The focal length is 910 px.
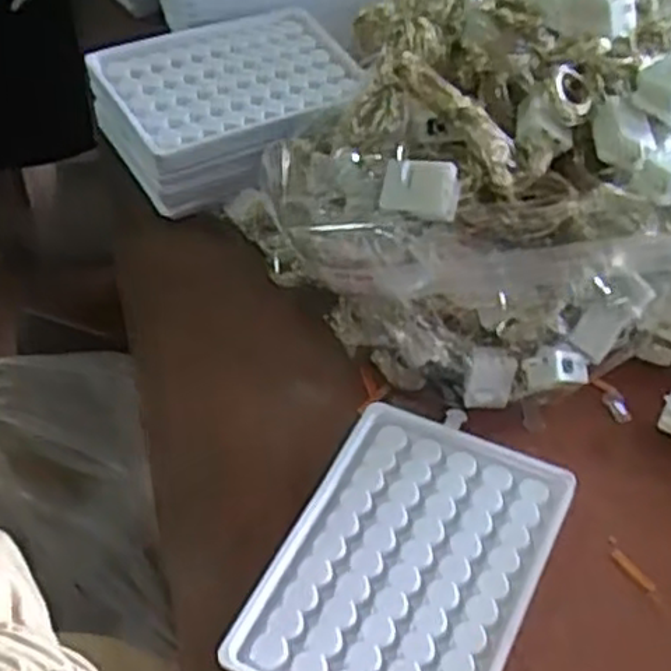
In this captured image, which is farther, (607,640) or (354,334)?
(354,334)

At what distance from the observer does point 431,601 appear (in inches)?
13.08

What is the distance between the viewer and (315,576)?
34.2cm

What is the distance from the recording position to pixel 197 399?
422 mm

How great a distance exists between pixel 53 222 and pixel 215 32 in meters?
0.954

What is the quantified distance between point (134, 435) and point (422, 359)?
30.6 cm

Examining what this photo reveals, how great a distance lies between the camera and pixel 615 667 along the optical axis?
1.077ft

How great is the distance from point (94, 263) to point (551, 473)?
0.804m

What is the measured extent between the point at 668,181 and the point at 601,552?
150mm

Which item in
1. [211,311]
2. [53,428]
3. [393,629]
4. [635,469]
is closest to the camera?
[393,629]

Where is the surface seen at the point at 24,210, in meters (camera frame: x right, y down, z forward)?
(-0.453, -0.180, 1.403)

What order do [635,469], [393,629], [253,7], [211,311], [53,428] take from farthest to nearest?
1. [53,428]
2. [253,7]
3. [211,311]
4. [635,469]
5. [393,629]

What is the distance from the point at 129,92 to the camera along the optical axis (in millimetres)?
499

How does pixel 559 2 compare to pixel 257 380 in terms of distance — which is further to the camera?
pixel 257 380

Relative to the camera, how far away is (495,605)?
1.081ft

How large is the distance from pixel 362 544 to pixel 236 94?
0.265 meters

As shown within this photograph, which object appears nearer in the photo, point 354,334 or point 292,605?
point 292,605

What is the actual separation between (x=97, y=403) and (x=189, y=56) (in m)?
0.245

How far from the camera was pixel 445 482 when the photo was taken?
1.203 feet

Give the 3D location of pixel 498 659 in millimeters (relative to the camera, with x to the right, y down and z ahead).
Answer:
(59, 118, 319)

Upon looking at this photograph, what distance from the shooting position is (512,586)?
0.335 m

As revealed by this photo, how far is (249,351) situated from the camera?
0.428m

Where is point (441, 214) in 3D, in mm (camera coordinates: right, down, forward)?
(39, -43, 331)
